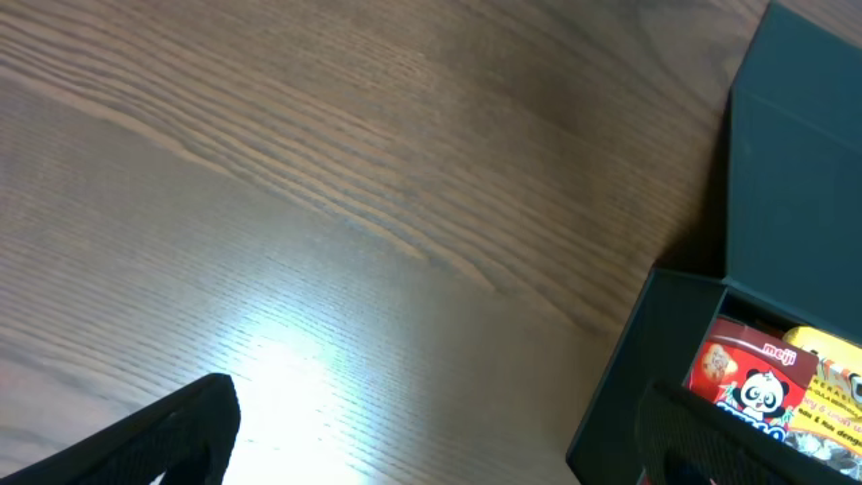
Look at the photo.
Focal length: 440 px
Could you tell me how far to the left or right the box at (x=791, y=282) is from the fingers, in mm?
Right by 247 millimetres.
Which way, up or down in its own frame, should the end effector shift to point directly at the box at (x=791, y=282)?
Down.
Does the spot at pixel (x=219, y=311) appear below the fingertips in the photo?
No.
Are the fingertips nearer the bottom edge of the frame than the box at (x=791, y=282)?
Yes.
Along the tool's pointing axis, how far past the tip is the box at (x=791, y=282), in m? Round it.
~0.19 metres.
